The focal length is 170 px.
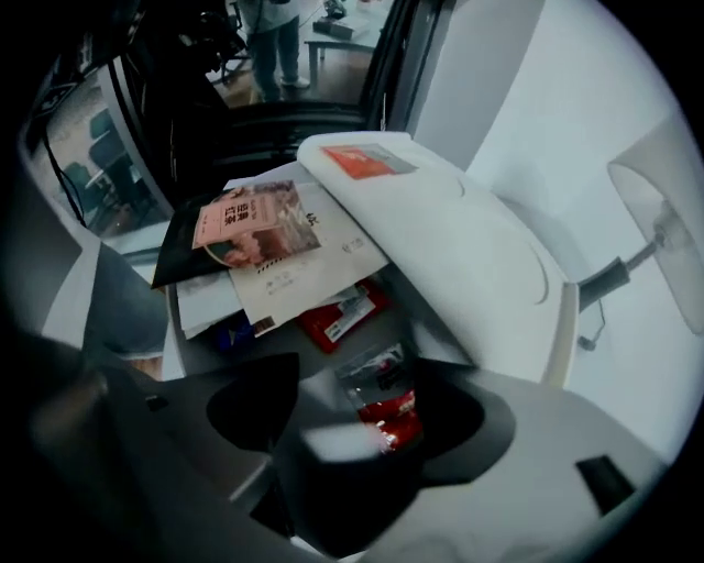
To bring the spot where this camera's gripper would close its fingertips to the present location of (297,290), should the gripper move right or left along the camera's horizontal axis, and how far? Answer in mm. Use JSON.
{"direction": "left", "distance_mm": 20}

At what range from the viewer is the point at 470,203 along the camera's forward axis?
108 millimetres

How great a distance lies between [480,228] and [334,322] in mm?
120

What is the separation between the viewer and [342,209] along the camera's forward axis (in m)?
0.10

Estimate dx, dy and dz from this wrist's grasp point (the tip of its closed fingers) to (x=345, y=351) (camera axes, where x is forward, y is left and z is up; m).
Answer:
(0.005, -0.001, 0.001)

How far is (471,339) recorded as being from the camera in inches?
2.45

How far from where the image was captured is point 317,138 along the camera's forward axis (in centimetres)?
11.3

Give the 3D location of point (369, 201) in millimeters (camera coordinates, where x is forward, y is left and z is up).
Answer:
(93, -9, 45)

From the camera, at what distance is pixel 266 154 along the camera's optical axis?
0.65 metres

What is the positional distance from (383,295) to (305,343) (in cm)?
6.7

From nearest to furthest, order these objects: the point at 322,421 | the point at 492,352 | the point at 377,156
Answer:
the point at 492,352 → the point at 322,421 → the point at 377,156

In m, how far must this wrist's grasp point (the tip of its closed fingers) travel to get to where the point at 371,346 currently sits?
0.02

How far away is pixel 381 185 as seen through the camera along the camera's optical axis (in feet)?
0.33

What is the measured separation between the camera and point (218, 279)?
7.3 centimetres

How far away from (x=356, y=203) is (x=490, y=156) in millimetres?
332

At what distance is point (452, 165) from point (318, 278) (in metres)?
0.18

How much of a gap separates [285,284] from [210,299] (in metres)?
0.04

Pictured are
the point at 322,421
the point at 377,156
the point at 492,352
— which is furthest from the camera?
the point at 377,156

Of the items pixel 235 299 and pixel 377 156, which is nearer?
pixel 235 299

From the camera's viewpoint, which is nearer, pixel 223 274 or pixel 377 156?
pixel 223 274

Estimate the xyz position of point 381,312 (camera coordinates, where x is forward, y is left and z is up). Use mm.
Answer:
(124, -21, -27)

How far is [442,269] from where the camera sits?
7.6 cm

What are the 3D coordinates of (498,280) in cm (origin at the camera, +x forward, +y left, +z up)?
(7.7, -8.3, -0.2)

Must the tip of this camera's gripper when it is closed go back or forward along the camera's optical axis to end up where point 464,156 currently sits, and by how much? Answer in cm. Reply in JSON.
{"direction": "forward", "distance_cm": 13.5}

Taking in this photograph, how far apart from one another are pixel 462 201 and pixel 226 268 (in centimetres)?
16.3

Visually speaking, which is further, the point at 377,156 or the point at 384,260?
the point at 377,156

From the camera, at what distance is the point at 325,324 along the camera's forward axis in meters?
0.11
